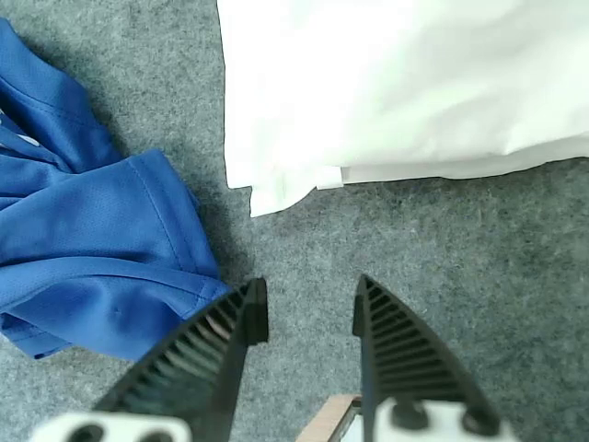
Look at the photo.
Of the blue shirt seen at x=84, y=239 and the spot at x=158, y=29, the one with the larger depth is the spot at x=158, y=29.
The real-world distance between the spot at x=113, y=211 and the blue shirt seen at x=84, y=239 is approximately 1.9cm.
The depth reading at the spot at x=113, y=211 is 19.9cm.
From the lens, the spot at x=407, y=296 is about 22.2cm away.
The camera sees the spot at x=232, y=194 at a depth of 23.2cm.
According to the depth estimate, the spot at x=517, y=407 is 21.8cm from the camera.
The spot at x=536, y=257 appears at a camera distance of 21.2cm.
